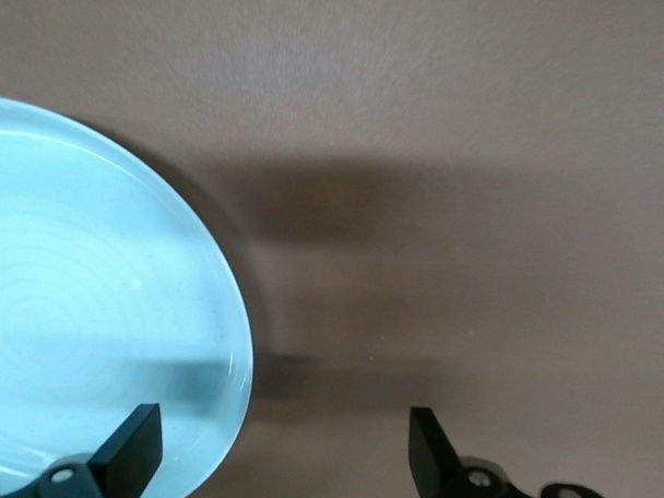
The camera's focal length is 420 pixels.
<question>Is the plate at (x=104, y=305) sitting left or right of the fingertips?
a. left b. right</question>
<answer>a</answer>
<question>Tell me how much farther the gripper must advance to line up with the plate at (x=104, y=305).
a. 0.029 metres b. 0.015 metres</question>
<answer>b</answer>
